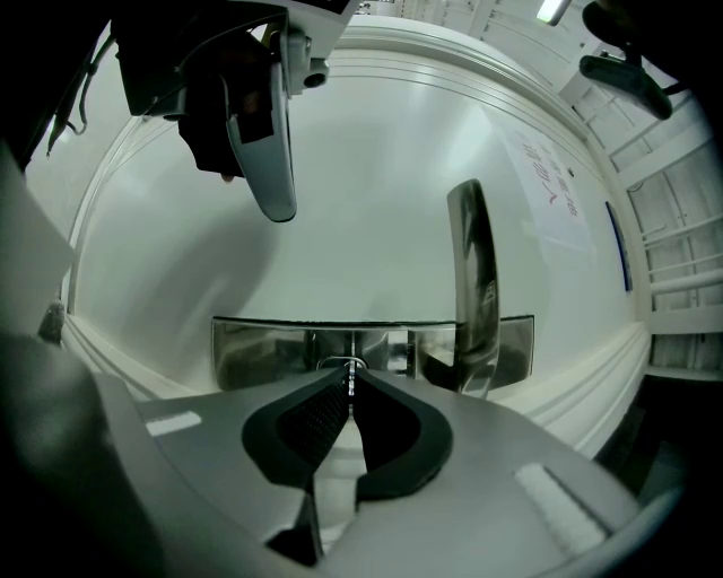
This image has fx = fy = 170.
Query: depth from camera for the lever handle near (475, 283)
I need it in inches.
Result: 3.0 inches
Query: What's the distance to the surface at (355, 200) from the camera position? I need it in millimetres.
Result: 158 millimetres
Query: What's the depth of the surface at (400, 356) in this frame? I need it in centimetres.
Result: 12.5 centimetres
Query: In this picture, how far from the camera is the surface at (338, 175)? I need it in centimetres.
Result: 16.1 centimetres
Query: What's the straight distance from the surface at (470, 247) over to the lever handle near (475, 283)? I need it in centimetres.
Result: 1.9 centimetres
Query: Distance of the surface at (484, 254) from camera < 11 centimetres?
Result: yes
